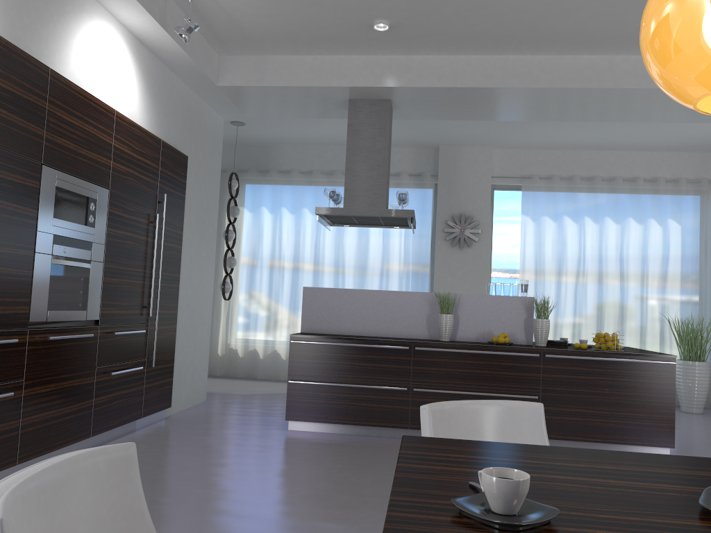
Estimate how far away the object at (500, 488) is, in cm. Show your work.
Edges: (478, 479), (530, 479)
Actual size: about 8.8 cm
Apparent size = 530 - 478 = 52 px
Focal length: about 620 px
Depth = focal length * actual size / apparent size = 620 * 8.8 / 52 = 104.9 cm
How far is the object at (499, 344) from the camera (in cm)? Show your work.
Edges: (487, 343), (513, 343)
Actual size: about 23.2 cm
Apparent size = 513 - 487 = 26 px
Depth = focal length * actual size / apparent size = 620 * 23.2 / 26 = 553.2 cm
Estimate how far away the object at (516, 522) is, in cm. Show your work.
Edges: (451, 500), (558, 514)
Actual size: about 18.4 cm
Apparent size = sqrt((558 - 451)^2 + (514 - 500)^2) = 108 px
Depth = focal length * actual size / apparent size = 620 * 18.4 / 108 = 105.6 cm
